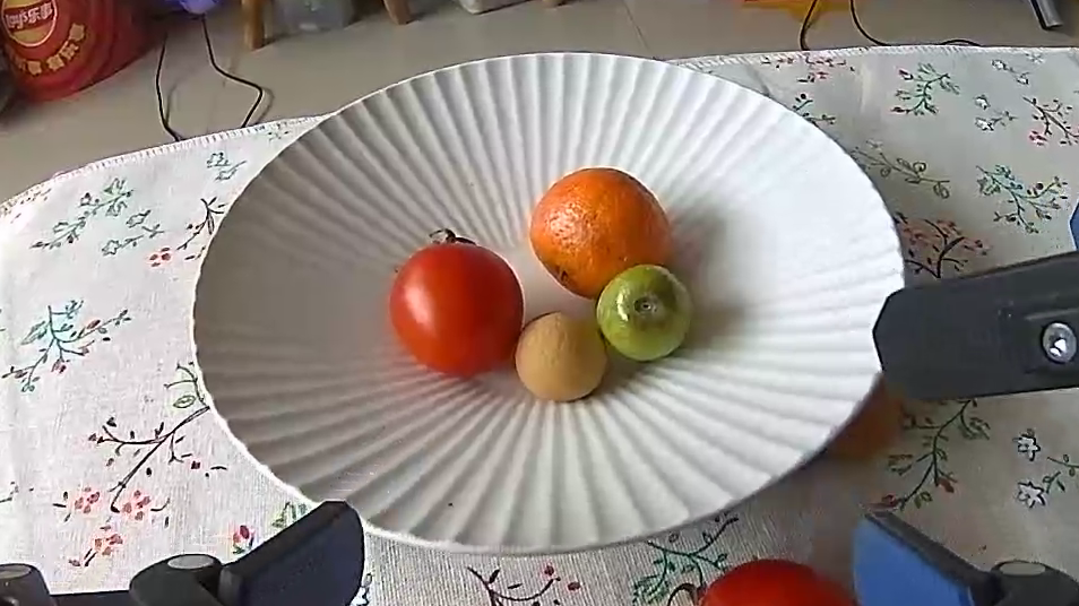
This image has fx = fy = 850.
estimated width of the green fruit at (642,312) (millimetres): 26
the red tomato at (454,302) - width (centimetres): 3.9
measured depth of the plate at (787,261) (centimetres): 25.4
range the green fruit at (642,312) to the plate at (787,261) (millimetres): 56
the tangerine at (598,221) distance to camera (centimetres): 24.6
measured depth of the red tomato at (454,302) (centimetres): 23.0
